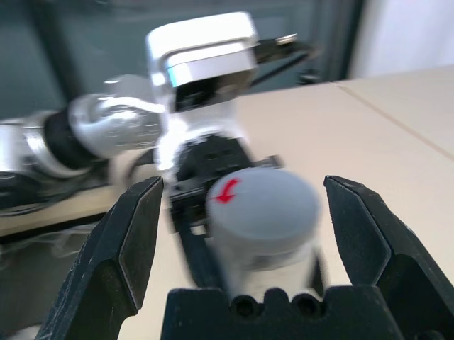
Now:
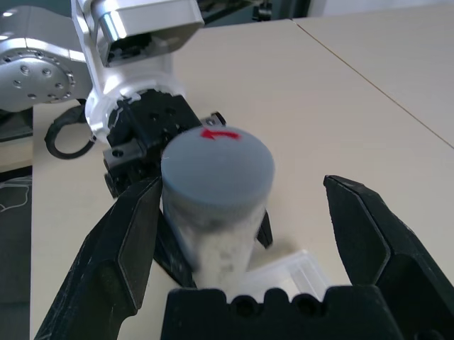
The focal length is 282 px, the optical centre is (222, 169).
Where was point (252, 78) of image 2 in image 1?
[299, 133]
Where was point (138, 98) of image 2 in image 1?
[202, 140]
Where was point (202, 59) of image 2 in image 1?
[252, 117]
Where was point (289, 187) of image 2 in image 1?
hidden
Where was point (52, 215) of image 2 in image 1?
hidden
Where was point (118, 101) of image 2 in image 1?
[185, 144]
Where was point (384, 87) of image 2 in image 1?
[440, 138]
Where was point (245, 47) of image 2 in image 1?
[293, 105]
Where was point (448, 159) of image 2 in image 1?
out of view
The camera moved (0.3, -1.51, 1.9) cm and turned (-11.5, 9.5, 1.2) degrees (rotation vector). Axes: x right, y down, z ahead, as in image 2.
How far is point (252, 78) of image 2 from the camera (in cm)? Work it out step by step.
Same point in image 1: (299, 133)
Lens distortion: small
Without the rotation = (299, 133) rotated by (11.5, -9.5, -1.2) degrees = (251, 74)
Disparity in y = 74 − 78 = -4 px, too small to triangulate
Estimated depth ≈ 56.5 cm
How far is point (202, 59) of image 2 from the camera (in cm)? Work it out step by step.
Same point in image 1: (252, 117)
Lens distortion: small
Without the rotation = (252, 117) rotated by (11.5, -9.5, -1.2) degrees = (204, 55)
Disparity in y = 55 − 59 = -4 px, too small to triangulate
Estimated depth ≈ 60.8 cm
